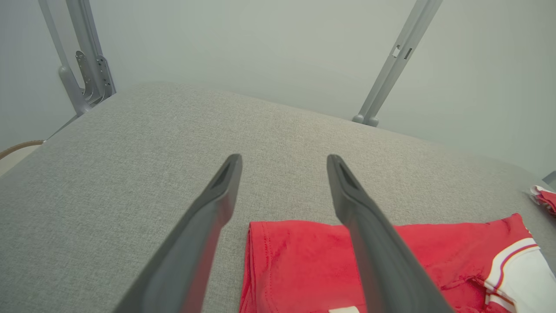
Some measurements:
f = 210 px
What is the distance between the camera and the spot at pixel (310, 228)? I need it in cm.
23.4 cm
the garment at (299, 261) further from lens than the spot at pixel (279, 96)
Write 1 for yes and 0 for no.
0
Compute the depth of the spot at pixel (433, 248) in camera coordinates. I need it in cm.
25.2 cm
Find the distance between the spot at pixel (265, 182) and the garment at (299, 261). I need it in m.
0.108 m
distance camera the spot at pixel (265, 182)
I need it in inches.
11.2 in
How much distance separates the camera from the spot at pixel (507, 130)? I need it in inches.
31.0 in
